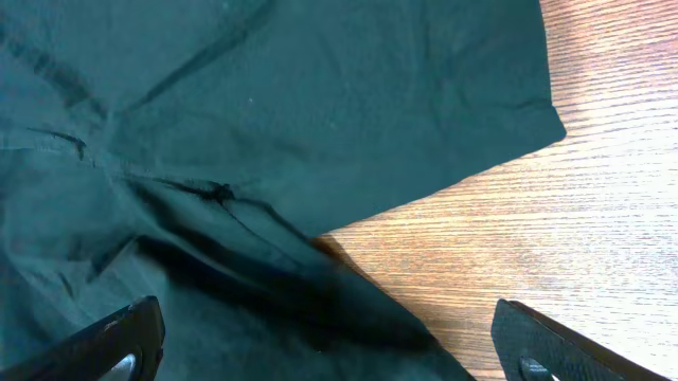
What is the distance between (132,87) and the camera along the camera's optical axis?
9.47 inches

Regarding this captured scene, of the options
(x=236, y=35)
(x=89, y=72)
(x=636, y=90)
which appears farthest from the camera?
(x=89, y=72)

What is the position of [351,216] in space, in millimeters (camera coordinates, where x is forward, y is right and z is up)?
(211, 9, -17)

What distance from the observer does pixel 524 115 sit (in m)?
0.176

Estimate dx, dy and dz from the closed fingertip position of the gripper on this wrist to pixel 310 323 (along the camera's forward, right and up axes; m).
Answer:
(0.114, -0.015, -0.047)

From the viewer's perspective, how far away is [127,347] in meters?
0.077

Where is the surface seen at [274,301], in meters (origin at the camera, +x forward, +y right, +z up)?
(0.215, -0.038, -0.070)

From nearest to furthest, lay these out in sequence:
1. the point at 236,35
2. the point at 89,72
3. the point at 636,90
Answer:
the point at 636,90
the point at 236,35
the point at 89,72

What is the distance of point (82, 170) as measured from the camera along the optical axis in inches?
10.27

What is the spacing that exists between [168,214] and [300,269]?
0.099 metres

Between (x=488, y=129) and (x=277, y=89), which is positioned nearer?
(x=488, y=129)

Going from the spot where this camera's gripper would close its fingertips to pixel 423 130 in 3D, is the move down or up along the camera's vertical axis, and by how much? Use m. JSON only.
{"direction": "up", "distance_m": 0.068}

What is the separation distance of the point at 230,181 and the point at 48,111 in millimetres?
166

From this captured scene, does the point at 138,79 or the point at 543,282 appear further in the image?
the point at 138,79

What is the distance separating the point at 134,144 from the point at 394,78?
18.6cm

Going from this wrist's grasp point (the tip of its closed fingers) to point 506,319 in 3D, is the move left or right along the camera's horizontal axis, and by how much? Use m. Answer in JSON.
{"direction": "right", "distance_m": 0.045}

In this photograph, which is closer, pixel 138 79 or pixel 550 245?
pixel 550 245

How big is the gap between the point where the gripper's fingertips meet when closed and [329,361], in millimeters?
111

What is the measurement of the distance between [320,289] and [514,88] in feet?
0.525

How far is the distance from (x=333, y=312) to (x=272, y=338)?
41 mm

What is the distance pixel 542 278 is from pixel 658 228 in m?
0.059

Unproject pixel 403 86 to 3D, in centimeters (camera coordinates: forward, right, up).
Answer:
(19.4, 3.8, 5.8)

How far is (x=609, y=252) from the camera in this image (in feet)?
0.585

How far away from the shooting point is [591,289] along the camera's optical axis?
0.598 ft

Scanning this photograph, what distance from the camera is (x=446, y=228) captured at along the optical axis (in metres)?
0.200

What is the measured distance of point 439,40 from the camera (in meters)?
0.187

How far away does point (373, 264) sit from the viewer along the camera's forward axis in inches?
8.47
